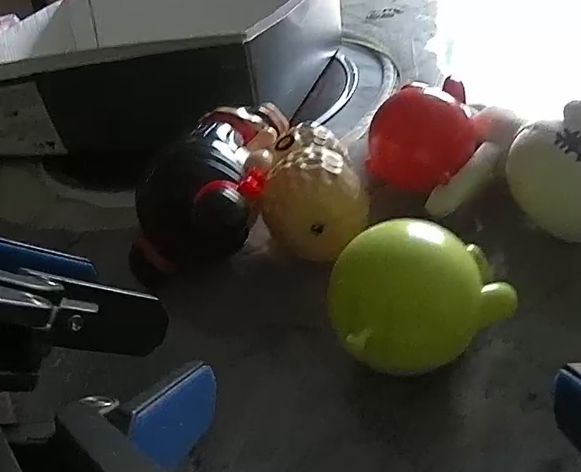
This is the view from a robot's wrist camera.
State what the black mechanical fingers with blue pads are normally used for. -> Gripping and holding objects.
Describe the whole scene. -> Several rounded, shiny toy-like figures in black, tan, red, green and white lie on a dark surface. Parts of a gripper with blue pads show at the left and right edges, and a large dark and grey structure stands behind the figures. Bright light comes in at the upper right.
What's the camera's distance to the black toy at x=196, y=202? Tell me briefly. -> 8.5 inches or so.
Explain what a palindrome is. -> A palindrome is a word or phrase that reads the same forwards and backwards, such as "level".
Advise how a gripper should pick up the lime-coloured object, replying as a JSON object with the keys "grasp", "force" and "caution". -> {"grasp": "close the fingers around opposite sides of the rounded body", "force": "gentle to moderate", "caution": "the smooth, curved surface may roll or slip"}
